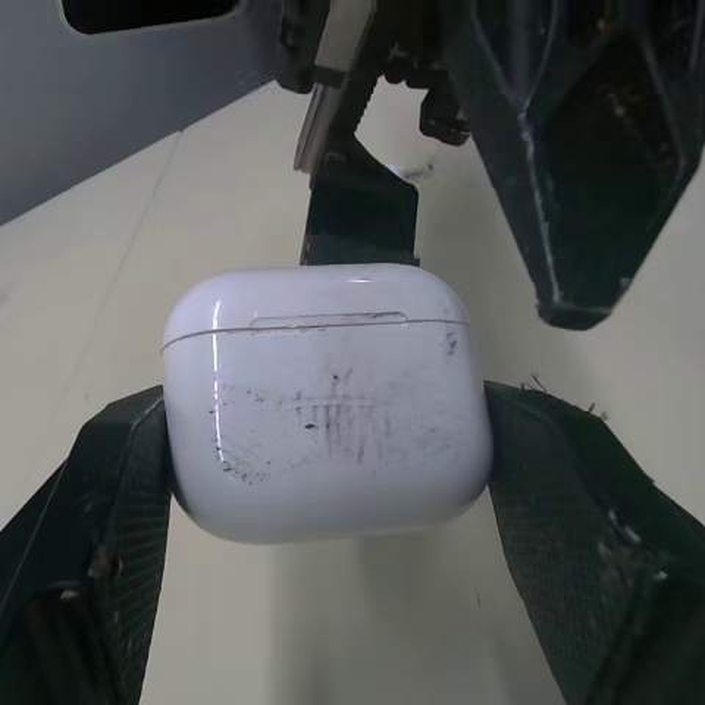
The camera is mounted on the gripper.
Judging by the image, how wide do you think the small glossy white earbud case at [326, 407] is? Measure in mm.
47 mm
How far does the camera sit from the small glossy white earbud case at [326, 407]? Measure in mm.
82 mm
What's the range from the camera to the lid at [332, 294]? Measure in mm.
89 mm
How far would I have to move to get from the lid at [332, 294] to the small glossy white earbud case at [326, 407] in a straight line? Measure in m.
0.018 m
